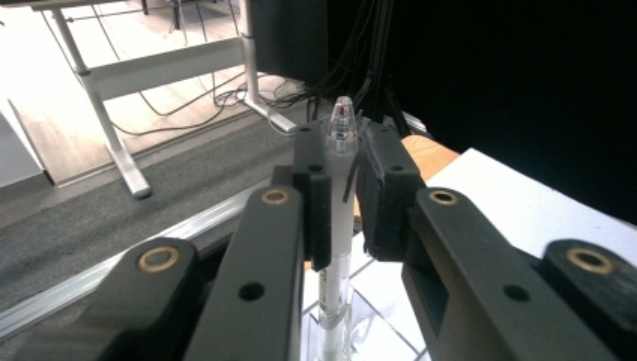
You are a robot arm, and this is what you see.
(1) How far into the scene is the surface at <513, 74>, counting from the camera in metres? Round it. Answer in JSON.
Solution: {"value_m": 0.99}
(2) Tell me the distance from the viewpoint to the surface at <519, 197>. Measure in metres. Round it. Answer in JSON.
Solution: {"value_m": 0.44}
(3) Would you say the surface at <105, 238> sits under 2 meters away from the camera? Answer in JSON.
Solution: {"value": true}
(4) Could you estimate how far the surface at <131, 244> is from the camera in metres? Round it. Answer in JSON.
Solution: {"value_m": 1.12}
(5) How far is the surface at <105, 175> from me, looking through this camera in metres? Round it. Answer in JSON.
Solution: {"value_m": 1.37}
